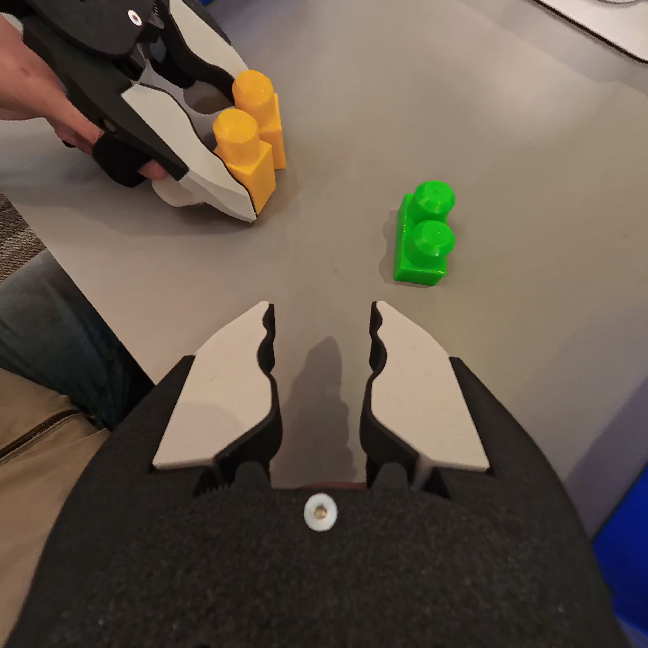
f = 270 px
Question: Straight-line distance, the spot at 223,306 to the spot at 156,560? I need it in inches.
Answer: 6.5

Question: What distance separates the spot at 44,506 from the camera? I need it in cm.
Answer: 19.5

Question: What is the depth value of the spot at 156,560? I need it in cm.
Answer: 4.3

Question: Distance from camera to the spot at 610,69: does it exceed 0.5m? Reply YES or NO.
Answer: NO

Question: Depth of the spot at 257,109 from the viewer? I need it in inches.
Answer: 7.0

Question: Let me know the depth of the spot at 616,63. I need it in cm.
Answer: 27.7

